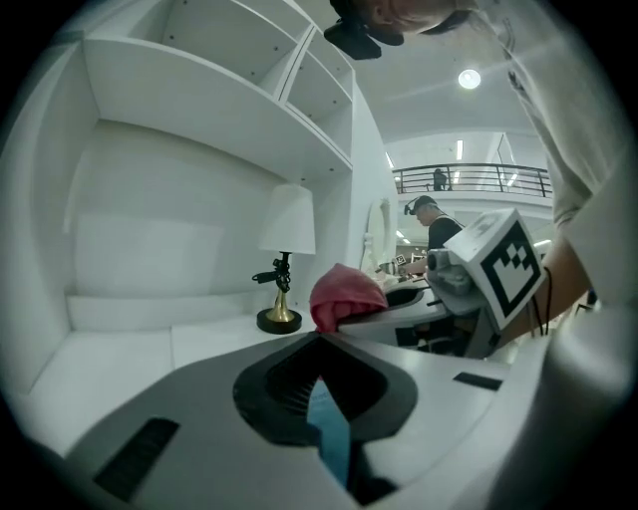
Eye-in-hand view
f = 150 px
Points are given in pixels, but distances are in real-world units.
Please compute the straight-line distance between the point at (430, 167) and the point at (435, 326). 5.067 metres
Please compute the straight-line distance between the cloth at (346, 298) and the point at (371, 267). 1.077 metres
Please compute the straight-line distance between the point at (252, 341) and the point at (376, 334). 0.306 metres
